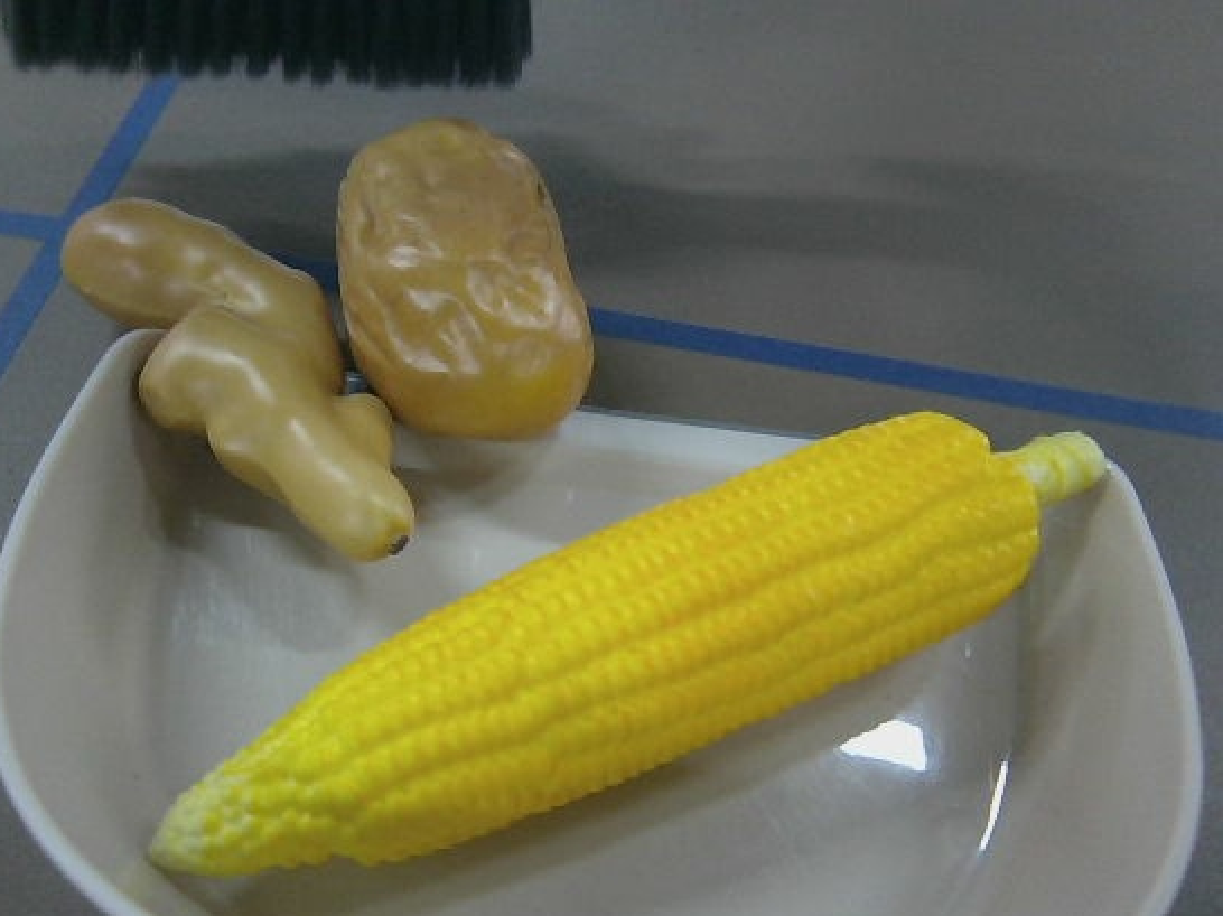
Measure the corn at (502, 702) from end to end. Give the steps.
True size: about 21.1 cm
Edges: (153, 856), (1091, 445)
Size in the image = sqrt((1091 - 153)^2 + (856 - 445)^2) = 1024 px
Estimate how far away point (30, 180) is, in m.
0.31
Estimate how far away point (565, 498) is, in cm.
25.9
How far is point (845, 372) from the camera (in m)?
0.29
